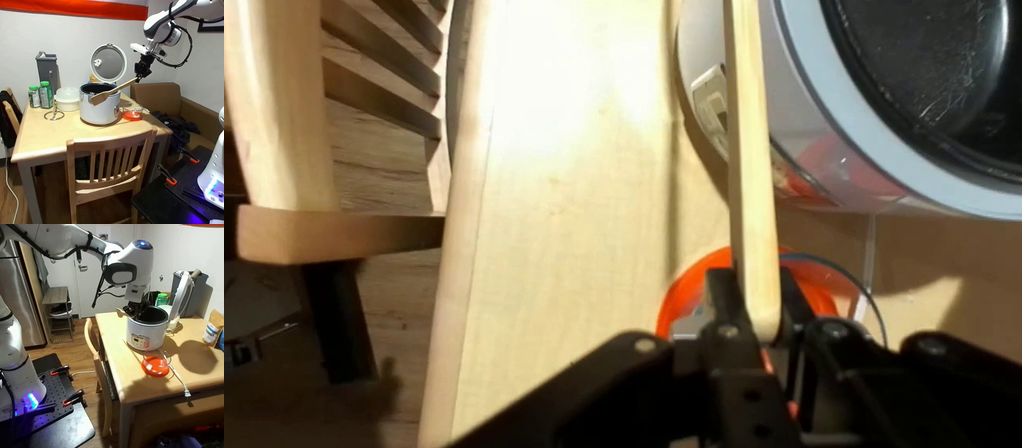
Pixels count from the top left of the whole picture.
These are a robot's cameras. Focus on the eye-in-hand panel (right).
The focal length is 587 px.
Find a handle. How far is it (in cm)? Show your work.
Location: (750, 145)
Endpoints: (730, 148), (770, 146)
Span in pixels = √((770 - 730)² + (148 - 146)²) = 40 px
Actual span ≈ 1.1 cm
Depth = focal length × actual span / span in pixels = 587 × 1.1 / 40 = 16.1 cm
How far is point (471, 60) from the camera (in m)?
0.446
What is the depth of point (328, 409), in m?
1.272
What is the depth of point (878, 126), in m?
0.268
